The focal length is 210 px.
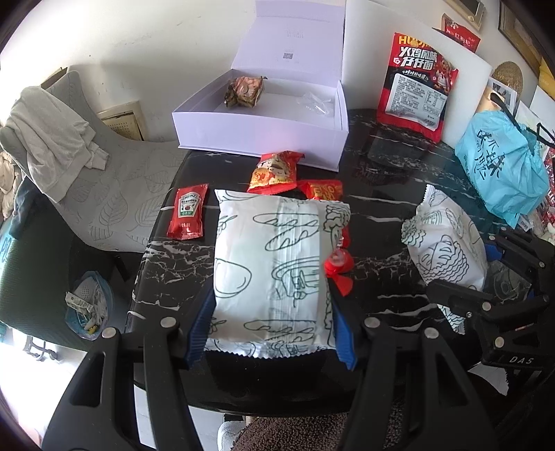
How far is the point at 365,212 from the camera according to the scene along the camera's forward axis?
0.722 feet

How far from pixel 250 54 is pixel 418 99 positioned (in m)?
0.356

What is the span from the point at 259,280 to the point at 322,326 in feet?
0.118

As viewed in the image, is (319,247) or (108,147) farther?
(108,147)

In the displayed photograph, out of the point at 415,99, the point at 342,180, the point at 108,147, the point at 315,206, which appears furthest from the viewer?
the point at 108,147

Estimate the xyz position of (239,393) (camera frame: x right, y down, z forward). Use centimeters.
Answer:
(-2.4, 12.9, 12.2)

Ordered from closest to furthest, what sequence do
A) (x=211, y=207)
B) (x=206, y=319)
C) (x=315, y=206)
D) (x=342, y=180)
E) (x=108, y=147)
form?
(x=206, y=319) < (x=315, y=206) < (x=211, y=207) < (x=342, y=180) < (x=108, y=147)

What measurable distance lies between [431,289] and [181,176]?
0.279 meters

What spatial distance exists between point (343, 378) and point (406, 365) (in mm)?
98

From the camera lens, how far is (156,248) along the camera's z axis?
18.9 centimetres

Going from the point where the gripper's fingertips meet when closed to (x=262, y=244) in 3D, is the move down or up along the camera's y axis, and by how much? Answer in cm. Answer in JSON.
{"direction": "up", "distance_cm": 2.4}

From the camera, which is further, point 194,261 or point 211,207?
point 211,207

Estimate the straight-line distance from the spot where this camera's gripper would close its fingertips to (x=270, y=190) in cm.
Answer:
10.3

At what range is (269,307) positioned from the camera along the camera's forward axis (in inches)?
3.49

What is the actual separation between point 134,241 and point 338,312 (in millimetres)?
609

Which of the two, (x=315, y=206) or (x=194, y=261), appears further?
(x=194, y=261)

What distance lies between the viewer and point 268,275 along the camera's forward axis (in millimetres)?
93

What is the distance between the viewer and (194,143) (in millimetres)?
265

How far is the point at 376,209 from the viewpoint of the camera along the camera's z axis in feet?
0.732

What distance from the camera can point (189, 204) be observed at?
0.208m

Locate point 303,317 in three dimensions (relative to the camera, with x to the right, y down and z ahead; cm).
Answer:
(1.4, 4.2, 8.7)

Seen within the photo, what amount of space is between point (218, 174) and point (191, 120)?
0.081 metres

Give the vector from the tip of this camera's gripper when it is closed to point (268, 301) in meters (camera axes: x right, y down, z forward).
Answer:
(-0.001, 0.000, -0.041)

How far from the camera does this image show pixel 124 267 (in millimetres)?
836

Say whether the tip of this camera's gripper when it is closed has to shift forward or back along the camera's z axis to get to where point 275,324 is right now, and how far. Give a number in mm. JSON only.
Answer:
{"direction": "back", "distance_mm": 45}

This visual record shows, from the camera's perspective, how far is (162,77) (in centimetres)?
56.8

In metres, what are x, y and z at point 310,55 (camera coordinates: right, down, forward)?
(0.082, -0.343, 0.333)
